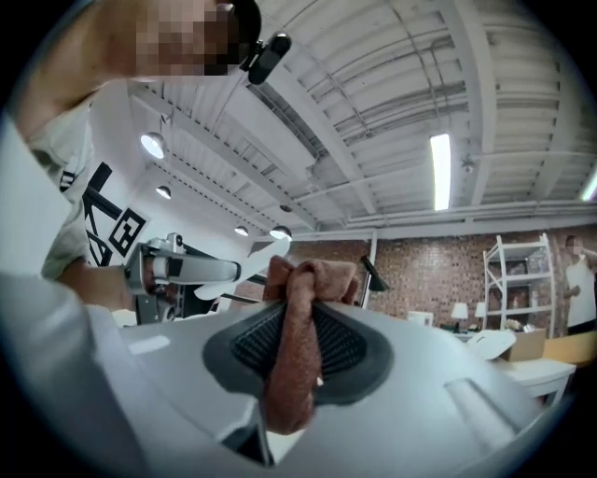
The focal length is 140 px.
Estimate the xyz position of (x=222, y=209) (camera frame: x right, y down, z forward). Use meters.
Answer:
(-3.224, -0.977, 5.381)

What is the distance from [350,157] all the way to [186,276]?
2.362 metres

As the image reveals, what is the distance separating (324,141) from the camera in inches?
65.77

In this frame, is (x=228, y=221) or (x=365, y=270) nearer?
(x=365, y=270)

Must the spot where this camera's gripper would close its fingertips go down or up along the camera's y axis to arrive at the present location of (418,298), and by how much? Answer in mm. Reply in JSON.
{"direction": "down", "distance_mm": 1073}

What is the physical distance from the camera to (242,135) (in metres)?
1.991

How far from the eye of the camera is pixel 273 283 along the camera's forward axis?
4.48 inches

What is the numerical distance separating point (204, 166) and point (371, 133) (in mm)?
4037

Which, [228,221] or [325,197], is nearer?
[325,197]

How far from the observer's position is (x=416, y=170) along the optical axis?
5.757 feet

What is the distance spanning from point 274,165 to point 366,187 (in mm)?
1846

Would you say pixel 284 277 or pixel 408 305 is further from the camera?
pixel 408 305

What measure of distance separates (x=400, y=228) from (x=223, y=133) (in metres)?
4.070

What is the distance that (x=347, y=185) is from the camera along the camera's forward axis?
2.117 metres

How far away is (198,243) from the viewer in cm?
471.7

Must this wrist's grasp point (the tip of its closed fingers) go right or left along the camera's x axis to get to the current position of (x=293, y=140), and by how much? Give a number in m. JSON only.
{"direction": "left", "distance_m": 0.087}

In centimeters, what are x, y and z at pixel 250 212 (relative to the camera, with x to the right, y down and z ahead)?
(-177.8, -74.3, 486.0)

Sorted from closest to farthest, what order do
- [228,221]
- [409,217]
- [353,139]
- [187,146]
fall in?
1. [353,139]
2. [409,217]
3. [187,146]
4. [228,221]

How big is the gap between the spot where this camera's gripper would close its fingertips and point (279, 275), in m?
0.021

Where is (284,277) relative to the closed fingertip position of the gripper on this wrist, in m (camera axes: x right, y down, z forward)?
(-0.006, -0.016, 0.007)

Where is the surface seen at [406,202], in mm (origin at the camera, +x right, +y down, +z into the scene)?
(2169, -632, 2442)

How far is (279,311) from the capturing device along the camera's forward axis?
9.0cm

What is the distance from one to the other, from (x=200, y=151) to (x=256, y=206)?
2445 millimetres

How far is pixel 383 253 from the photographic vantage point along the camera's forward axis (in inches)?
106.23

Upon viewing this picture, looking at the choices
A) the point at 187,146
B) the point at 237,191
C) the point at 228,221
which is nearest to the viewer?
the point at 187,146

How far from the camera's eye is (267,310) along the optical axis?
0.083 m

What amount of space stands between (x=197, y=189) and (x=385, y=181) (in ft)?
19.755
